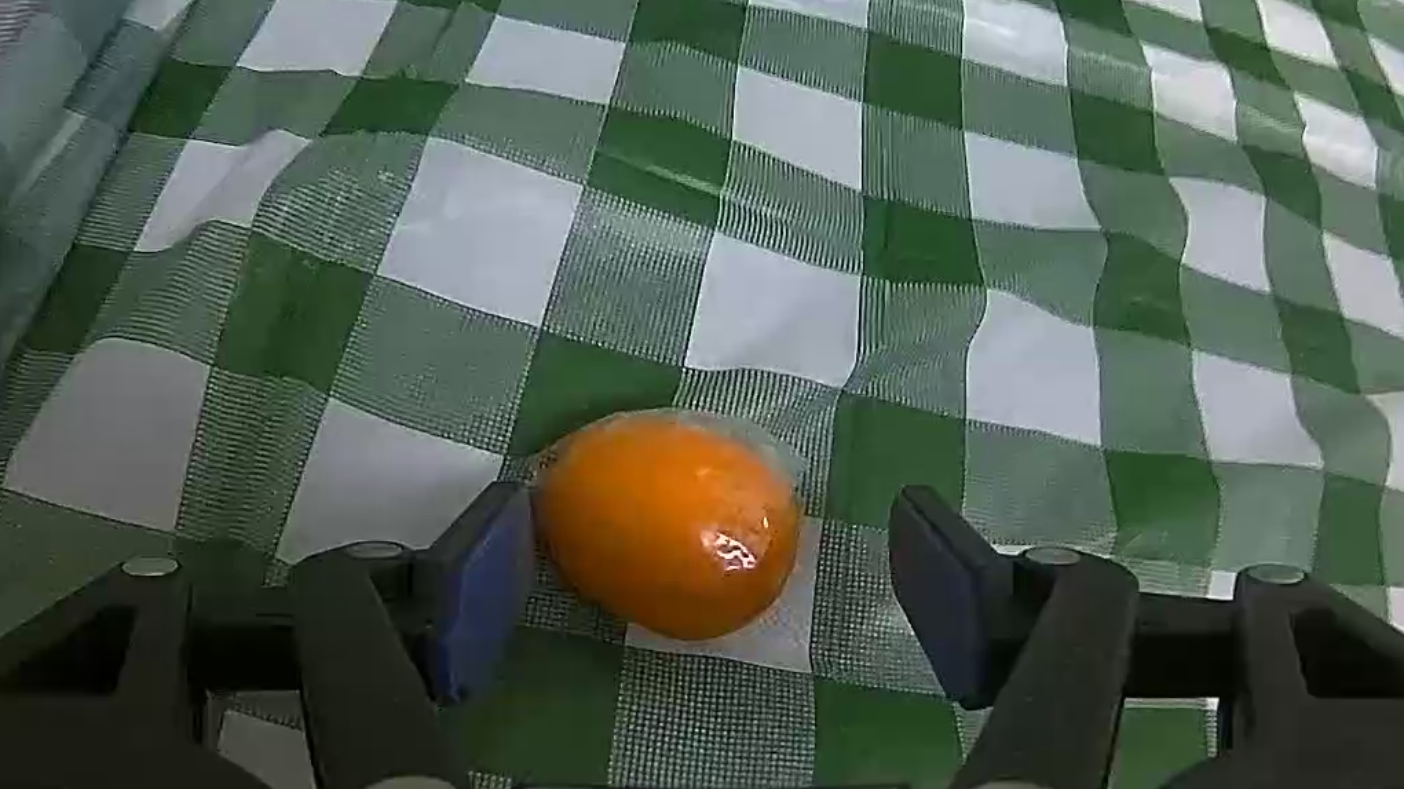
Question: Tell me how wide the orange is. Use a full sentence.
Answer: To fit around the orange, the fingers should spread 4.1 centimeters.

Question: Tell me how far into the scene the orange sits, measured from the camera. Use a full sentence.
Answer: Looking through the camera, the orange is about 14.8 centimeters away.

